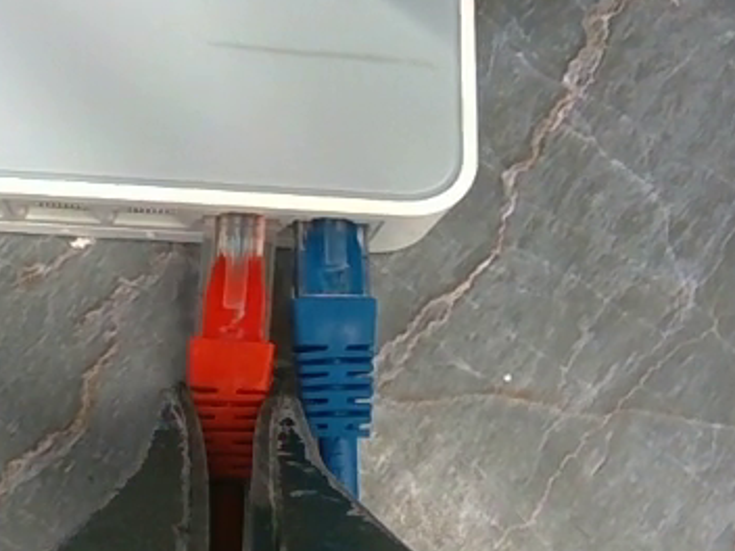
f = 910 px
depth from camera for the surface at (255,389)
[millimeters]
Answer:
134 millimeters
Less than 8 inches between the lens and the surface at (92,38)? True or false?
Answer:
true
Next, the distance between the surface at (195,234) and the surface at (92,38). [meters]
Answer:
0.036 meters
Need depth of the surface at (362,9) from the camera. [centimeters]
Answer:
14.7 centimeters
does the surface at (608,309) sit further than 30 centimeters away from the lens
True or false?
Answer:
false
